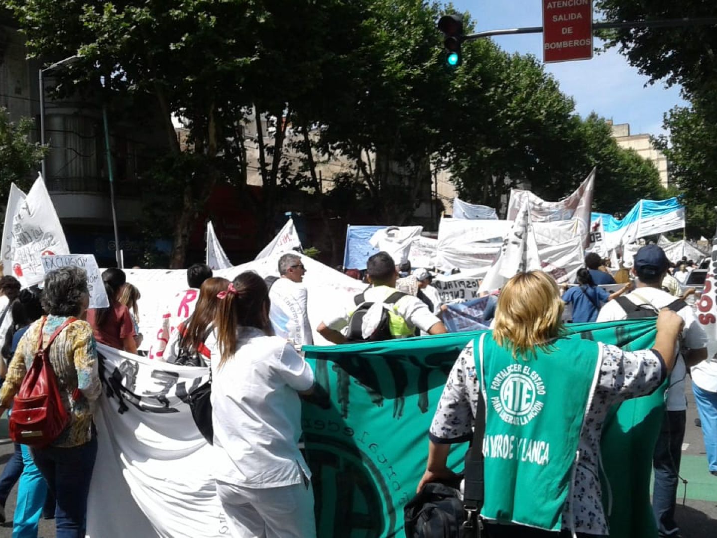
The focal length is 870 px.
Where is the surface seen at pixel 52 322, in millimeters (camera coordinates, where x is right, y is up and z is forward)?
(-1611, -282, 4557)

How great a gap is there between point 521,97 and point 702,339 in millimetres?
32250

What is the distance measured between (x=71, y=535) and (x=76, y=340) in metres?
1.02

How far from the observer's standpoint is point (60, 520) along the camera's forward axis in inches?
177

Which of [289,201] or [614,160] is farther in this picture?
[614,160]

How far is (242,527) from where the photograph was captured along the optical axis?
376cm

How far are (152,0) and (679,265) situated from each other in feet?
67.6

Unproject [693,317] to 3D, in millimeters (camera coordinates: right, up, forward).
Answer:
(1830, -265, 4778)

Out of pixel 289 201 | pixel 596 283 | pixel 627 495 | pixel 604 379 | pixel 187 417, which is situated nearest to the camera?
pixel 604 379

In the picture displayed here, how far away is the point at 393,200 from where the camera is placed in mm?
33771

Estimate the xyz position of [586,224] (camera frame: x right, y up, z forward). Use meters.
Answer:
(4.08, 0.79, 15.61)

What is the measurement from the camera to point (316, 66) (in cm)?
2263

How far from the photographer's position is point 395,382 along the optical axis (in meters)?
4.42

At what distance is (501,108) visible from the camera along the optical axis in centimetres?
3480

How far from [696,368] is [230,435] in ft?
15.9

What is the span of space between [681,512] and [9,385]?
182 inches

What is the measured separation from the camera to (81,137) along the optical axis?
1077 inches

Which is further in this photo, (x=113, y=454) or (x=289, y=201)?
(x=289, y=201)

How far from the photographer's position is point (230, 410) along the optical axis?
12.3ft

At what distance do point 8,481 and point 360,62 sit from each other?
20.9m

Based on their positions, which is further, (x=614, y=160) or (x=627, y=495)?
(x=614, y=160)

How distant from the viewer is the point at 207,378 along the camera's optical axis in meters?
4.55

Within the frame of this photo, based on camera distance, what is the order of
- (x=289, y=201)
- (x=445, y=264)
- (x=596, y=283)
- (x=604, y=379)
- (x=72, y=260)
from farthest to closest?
1. (x=289, y=201)
2. (x=445, y=264)
3. (x=596, y=283)
4. (x=72, y=260)
5. (x=604, y=379)
